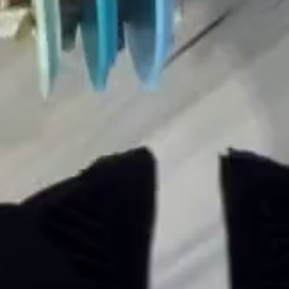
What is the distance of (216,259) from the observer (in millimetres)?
461

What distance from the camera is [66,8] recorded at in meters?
0.35

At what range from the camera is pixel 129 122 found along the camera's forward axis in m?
0.41

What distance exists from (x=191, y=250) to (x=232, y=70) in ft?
0.44

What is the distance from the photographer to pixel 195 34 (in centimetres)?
39.2

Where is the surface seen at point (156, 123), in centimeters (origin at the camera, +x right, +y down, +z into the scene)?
(0.8, -1.3, 41.6)

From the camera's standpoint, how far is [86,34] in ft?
1.04

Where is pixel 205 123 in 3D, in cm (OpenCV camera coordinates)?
(4.0, -1.3, 41.7)

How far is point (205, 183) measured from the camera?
435mm

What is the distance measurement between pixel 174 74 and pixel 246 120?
57 mm

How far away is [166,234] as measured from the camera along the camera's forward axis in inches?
17.75

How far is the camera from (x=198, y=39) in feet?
1.29

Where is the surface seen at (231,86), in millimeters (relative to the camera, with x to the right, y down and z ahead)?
(55, -37, 407)

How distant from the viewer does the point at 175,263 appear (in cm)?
46.1
